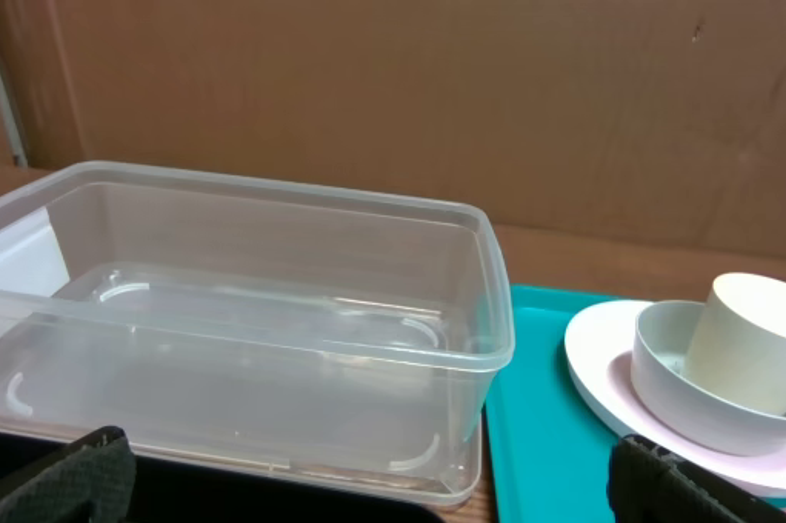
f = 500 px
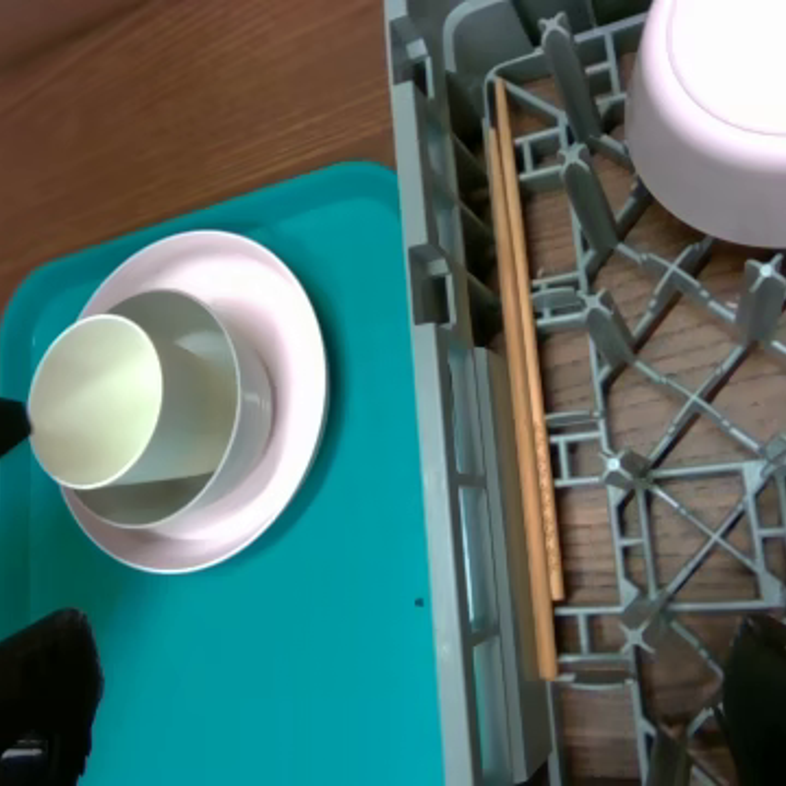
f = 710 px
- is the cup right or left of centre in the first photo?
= right
